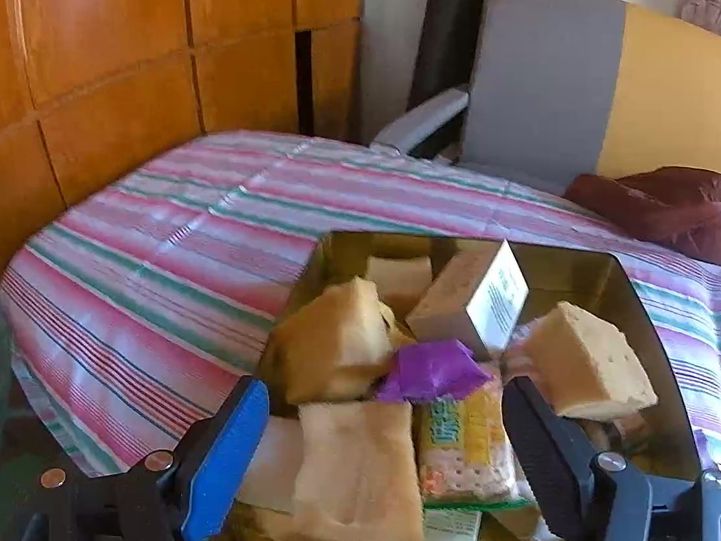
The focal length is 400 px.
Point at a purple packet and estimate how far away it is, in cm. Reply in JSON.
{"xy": [442, 368], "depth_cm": 19.4}
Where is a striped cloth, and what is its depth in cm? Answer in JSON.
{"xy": [144, 300], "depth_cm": 33.9}
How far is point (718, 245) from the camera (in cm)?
38.1
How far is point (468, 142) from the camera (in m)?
1.037
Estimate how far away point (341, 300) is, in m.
0.228
